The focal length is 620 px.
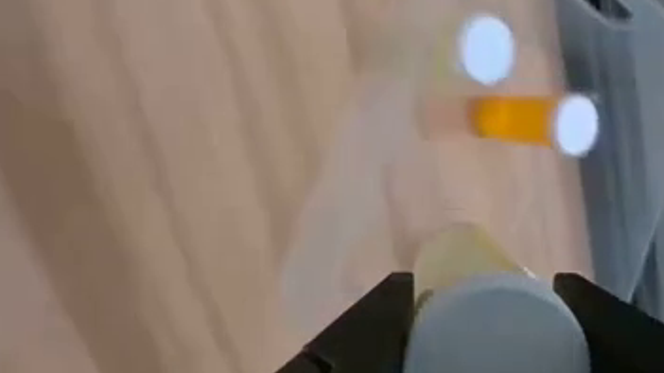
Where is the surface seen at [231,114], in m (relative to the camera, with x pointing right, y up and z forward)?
(-0.040, 0.030, 0.267)

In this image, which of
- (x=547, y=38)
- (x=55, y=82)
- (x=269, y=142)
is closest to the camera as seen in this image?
(x=55, y=82)

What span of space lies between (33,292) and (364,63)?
0.535 feet

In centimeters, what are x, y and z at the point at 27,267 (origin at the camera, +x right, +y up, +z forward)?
(-10.9, -3.0, 24.3)

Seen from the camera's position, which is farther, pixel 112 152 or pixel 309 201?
pixel 309 201

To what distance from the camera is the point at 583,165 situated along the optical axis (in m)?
0.355

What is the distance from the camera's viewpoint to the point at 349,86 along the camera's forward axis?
0.939 feet

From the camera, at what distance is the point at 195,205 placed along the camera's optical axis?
26.5 cm

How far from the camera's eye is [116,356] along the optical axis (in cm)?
25.9

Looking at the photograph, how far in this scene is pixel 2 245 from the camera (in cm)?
23.9

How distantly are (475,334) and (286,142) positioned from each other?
0.208m

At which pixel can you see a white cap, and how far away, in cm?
(494, 368), 7.7 cm

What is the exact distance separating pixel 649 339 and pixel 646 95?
0.247 metres

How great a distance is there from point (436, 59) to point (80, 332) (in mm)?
197

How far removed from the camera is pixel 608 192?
359 millimetres

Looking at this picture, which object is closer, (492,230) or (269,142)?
(269,142)

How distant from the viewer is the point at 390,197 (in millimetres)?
303

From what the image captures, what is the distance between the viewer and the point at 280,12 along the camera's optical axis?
0.269 metres
